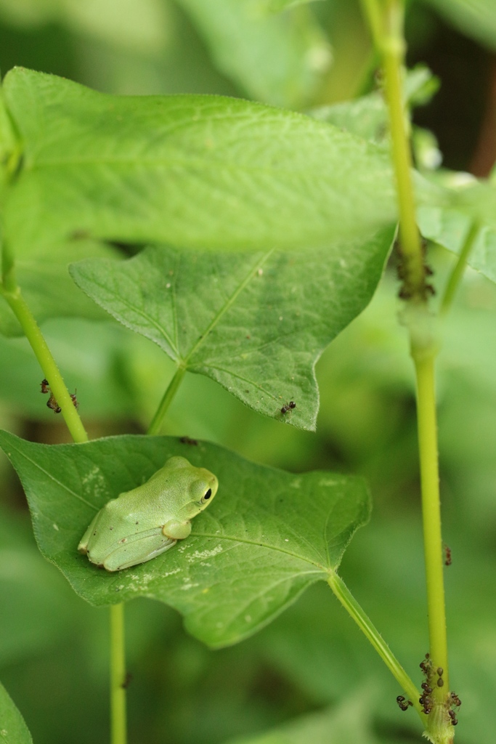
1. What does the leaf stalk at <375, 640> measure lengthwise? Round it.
1 in
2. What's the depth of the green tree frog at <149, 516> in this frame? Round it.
7 in
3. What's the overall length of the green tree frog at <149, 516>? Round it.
1 in
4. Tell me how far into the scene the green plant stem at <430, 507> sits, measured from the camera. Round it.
6 in
